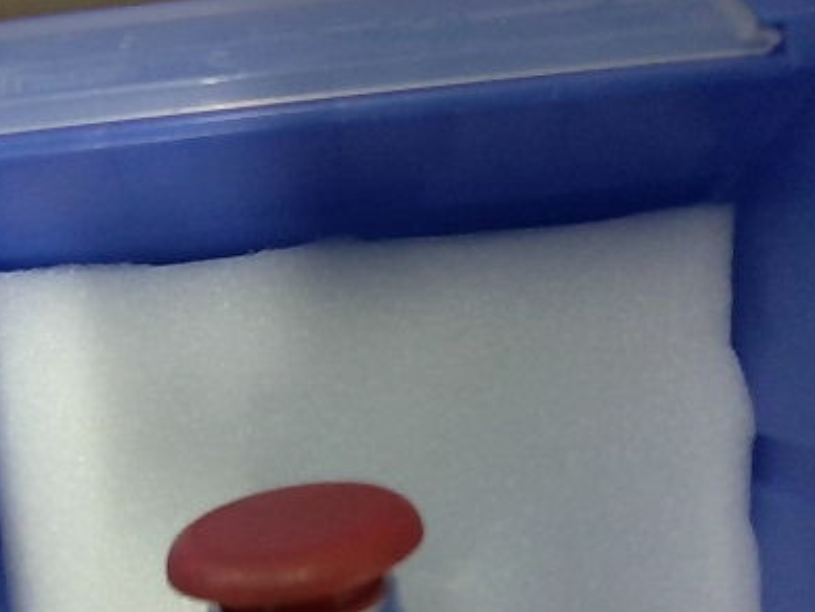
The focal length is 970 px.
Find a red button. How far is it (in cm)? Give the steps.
Pixel: (296, 556)
Edge pixels: (168, 576), (419, 537)
Span in pixels = √((419 − 168)² + (576 − 537)²) = 254 px
Physical span ≈ 4.0 cm
Depth = focal length × physical span / span in pixels = 970 × 4.0 / 254 = 15.3 cm
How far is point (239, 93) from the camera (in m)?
0.180
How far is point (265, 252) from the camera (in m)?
0.218
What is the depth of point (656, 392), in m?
0.216
